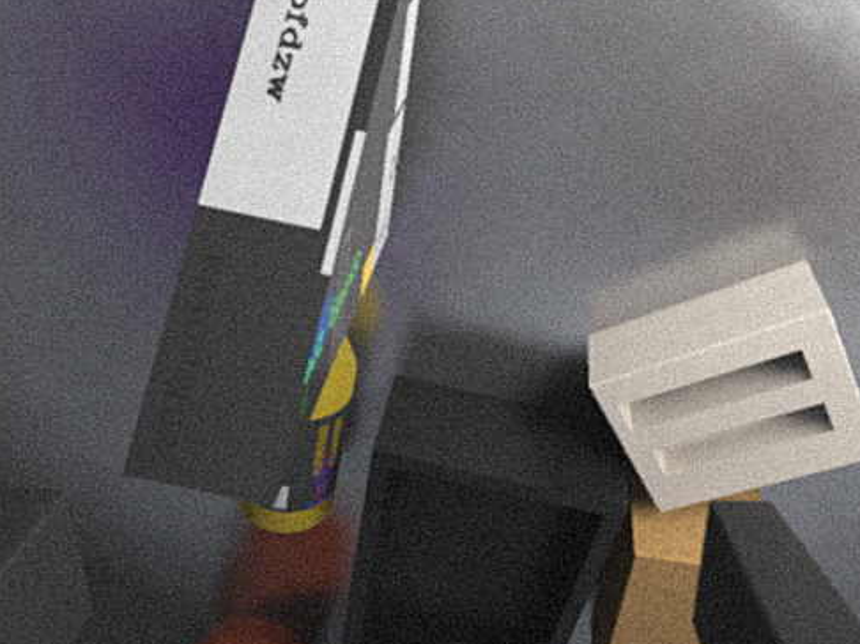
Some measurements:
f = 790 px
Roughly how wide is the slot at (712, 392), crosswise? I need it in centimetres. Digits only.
1.6
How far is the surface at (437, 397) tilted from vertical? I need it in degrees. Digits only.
0
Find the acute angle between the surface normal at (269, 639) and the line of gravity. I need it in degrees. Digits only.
72
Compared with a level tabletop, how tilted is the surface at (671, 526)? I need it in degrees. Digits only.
90
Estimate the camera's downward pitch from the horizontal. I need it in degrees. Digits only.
54
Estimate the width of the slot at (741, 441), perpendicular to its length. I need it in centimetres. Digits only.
1.6
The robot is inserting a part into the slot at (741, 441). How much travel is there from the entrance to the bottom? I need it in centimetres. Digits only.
1.5
